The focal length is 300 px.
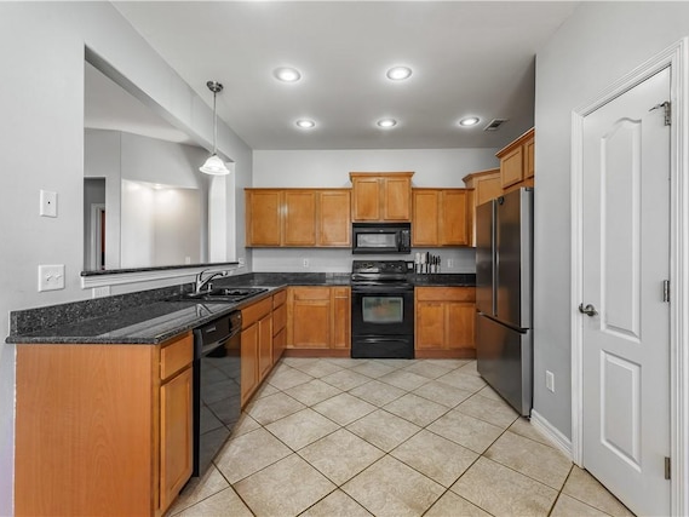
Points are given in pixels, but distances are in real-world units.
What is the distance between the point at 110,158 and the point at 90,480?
73.5 inches

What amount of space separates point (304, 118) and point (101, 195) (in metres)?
2.10

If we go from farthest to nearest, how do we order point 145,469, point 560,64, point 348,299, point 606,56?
1. point 348,299
2. point 560,64
3. point 606,56
4. point 145,469

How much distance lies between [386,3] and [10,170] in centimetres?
206

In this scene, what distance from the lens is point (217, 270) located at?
329 centimetres

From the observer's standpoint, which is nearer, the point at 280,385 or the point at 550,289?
the point at 550,289

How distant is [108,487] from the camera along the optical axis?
48.9 inches

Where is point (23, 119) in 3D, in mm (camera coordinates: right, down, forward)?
(-1393, -604, 1295)

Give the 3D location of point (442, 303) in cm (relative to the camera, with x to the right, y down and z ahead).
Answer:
(119, 55, 364)

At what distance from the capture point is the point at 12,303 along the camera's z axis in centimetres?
125

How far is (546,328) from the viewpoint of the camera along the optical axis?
2047 mm

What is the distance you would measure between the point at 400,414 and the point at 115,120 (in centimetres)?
292

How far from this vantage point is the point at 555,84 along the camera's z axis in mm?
1983

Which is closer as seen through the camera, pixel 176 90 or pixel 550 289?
pixel 550 289

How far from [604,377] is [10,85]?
10.2ft

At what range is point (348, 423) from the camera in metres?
2.20

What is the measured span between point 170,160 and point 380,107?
2101 millimetres

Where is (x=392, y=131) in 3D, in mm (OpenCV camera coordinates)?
(587, -1547, 3626)

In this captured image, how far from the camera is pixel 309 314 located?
12.2ft

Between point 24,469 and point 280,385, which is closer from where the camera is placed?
point 24,469

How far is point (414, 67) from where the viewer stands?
2.36 metres

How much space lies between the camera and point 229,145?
352 cm

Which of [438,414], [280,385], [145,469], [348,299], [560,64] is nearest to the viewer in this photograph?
[145,469]
